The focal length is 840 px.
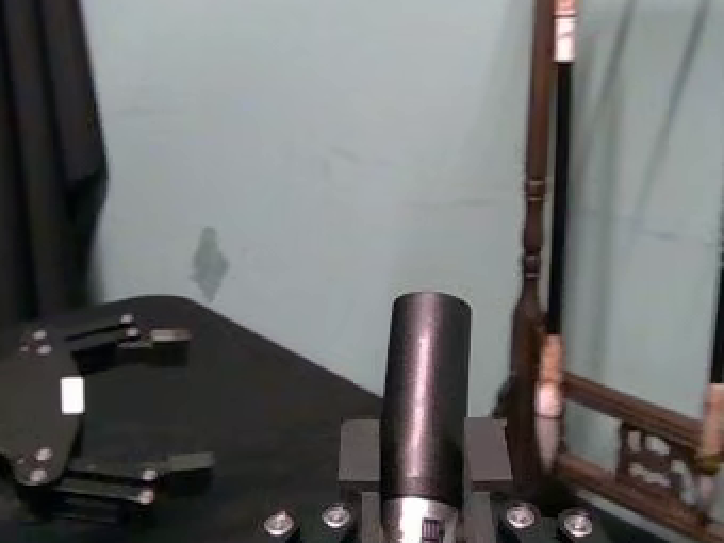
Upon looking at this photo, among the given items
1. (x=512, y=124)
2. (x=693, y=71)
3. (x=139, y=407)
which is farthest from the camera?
(x=139, y=407)

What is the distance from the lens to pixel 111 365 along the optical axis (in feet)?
1.325

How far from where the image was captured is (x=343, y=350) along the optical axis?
0.689m

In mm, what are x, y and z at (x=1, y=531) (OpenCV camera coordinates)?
(-206, 147, 499)

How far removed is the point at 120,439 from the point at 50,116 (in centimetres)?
48.1

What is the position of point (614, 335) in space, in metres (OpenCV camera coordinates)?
(0.145, 0.036, 0.483)

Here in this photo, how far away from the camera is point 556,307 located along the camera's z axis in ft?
1.362

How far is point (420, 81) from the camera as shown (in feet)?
1.851

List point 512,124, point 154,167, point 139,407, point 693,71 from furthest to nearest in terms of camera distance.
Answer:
point 154,167 → point 139,407 → point 512,124 → point 693,71

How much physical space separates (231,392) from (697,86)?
41.4 centimetres

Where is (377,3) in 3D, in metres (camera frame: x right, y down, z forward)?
(0.011, -0.191, 0.579)

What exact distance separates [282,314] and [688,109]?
42.5cm

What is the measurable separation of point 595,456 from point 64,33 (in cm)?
73.5

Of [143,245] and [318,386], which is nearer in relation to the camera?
[318,386]

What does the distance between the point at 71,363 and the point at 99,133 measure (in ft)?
2.114

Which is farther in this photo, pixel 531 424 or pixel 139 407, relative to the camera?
pixel 139 407

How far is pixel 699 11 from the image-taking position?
0.402 meters

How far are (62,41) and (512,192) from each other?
0.624 metres

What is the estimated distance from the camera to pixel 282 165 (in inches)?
27.88

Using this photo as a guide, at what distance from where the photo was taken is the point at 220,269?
81.9 cm

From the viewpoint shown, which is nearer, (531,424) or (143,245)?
(531,424)

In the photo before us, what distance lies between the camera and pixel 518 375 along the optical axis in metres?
0.443

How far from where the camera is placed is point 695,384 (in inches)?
17.74
